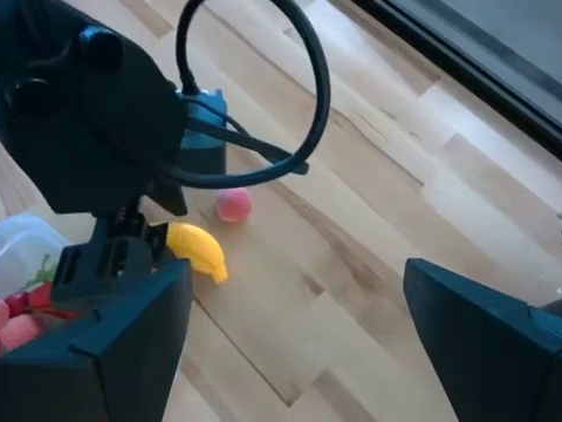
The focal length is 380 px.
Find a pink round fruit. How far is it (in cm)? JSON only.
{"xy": [234, 199], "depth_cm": 33.5}
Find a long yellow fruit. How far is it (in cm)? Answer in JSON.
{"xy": [193, 244], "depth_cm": 31.2}
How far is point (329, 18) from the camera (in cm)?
44.5
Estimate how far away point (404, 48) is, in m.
0.434
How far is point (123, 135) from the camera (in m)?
0.143
